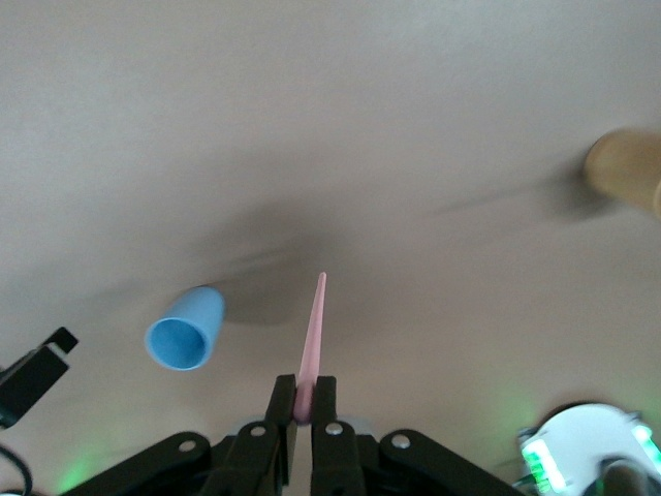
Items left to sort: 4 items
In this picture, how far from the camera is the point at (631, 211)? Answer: 502 mm.
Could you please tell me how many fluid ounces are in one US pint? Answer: There are 16 US fluid ounces in one US pint.
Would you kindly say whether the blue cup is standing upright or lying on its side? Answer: Lying on its side
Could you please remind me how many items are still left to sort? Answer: 4 items
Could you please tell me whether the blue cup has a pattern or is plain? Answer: Plain, solid blue
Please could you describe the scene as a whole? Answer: A black gripper at the bottom of the view has a slim, pointed pink object between its fingers, in front of a plain greyish surface. A blue cup lies to the left and a tan, rounded object is partly in view at the right. There is also a black device at the left edge and a white device with glowing green lights at the lower right.
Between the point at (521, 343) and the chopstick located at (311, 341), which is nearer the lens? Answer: The chopstick located at (311, 341).
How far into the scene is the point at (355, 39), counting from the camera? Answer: 440 mm.
